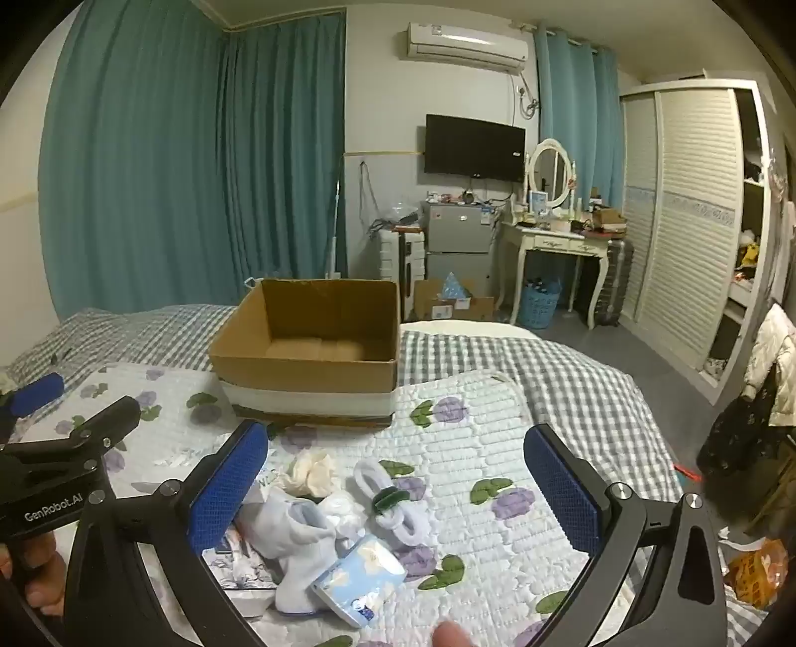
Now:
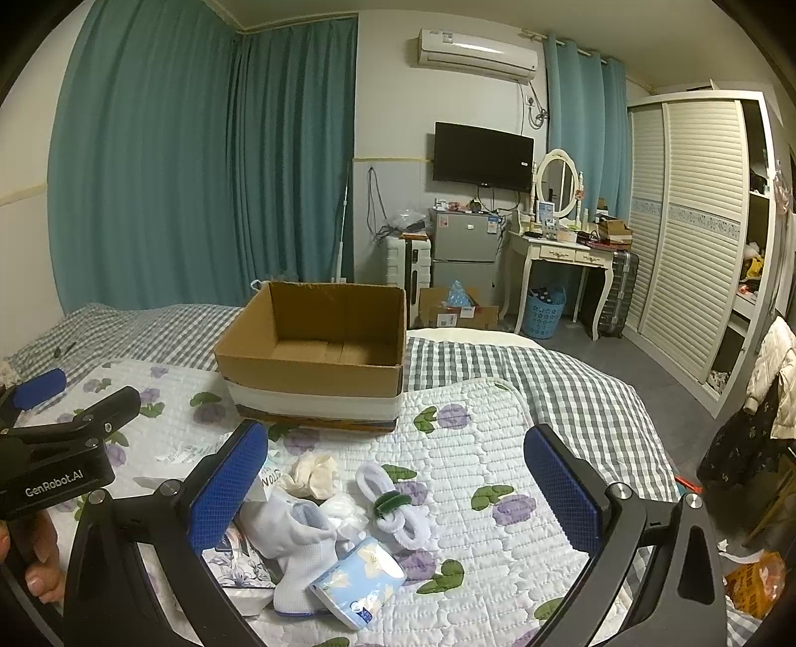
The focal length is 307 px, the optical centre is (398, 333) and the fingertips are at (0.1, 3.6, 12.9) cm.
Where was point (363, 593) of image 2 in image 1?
[364, 591]
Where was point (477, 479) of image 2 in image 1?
[475, 472]
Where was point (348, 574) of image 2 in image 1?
[348, 572]
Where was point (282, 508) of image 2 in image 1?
[281, 508]
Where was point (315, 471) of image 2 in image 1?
[312, 469]
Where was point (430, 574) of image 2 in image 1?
[430, 570]
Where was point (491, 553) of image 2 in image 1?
[491, 547]
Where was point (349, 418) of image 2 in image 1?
[345, 414]
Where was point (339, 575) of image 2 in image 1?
[339, 574]
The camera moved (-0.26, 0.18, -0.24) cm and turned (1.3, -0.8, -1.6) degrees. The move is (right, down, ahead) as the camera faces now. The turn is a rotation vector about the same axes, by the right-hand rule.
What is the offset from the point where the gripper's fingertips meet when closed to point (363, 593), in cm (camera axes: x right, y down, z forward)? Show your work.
Same point in image 1: (364, 591)
Lens distortion: too large to triangulate
Depth ≈ 17.1 cm
Right of the camera ≈ -2.7 cm
Down from the camera ≈ 20.0 cm
Offset = (right, down, depth) - fingertips = (-2.7, 20.0, 17.1) - (0.1, 3.6, 12.9) = (-2.8, 16.4, 4.2) cm
Between the fingers? no
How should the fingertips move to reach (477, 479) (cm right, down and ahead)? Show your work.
Same point in image 1: (475, 472)
Lens distortion: too large to triangulate
Depth ≈ 30.5 cm
Right of the camera ≈ 8.8 cm
Down from the camera ≈ 16.1 cm
Offset = (right, down, depth) - fingertips = (8.8, 16.1, 30.5) - (0.1, 3.6, 12.9) = (8.7, 12.5, 17.6) cm
Between the fingers? no
